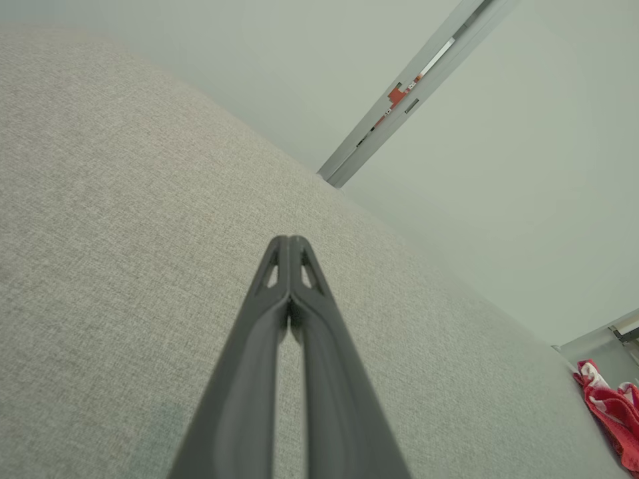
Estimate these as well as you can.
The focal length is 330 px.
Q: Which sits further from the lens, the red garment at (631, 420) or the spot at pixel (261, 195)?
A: The red garment at (631, 420).
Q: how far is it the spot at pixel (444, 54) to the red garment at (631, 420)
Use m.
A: 0.655 m.
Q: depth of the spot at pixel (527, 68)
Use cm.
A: 64.4 cm.
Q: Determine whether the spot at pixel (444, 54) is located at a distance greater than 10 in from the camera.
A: Yep.
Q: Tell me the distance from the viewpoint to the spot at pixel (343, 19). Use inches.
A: 23.5 in.
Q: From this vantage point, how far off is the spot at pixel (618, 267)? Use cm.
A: 93.6 cm.
